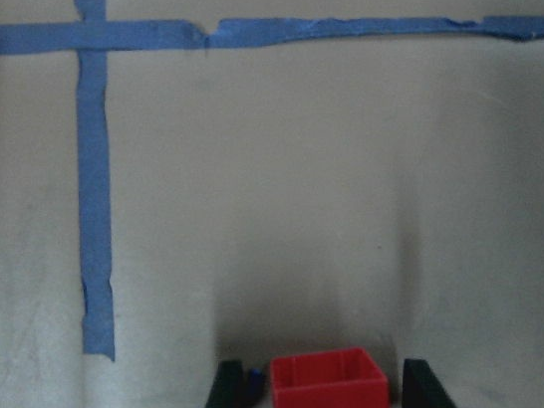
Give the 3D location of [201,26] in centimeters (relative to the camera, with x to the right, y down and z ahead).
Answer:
(-2.4, -6.0, 15.9)

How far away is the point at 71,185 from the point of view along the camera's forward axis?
0.16 metres

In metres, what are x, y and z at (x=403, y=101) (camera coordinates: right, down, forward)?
(0.045, -0.036, 0.159)

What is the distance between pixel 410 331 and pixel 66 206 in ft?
0.41

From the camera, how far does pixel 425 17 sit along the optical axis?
0.16 metres

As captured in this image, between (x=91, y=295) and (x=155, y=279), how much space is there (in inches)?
0.86

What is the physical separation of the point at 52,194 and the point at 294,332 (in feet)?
0.30

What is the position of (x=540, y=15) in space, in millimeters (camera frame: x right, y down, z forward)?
(95, -67, 162)

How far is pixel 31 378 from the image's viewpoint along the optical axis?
0.503ft

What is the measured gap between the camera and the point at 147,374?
0.506ft

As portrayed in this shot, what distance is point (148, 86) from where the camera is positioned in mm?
158

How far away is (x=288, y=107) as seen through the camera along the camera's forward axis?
159mm

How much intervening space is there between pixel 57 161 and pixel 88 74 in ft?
0.10

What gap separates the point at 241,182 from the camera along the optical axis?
157 millimetres

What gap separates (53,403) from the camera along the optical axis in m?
0.15

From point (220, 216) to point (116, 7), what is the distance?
0.08 meters

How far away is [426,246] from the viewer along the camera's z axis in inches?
6.20

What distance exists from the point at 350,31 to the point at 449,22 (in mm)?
35
